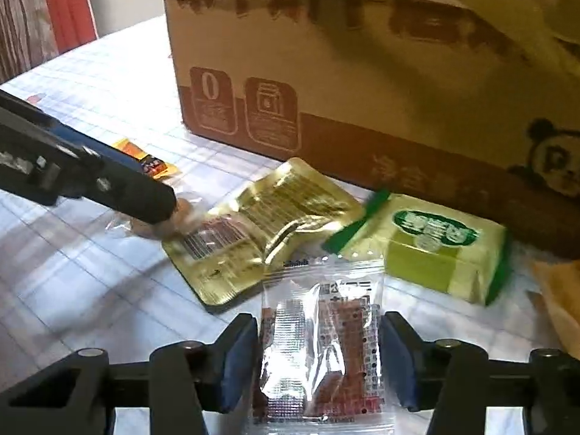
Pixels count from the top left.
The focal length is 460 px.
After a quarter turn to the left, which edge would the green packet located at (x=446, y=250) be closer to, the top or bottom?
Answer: top
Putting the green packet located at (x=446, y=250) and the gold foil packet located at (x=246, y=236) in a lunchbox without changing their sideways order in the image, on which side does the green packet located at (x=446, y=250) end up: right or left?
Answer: right
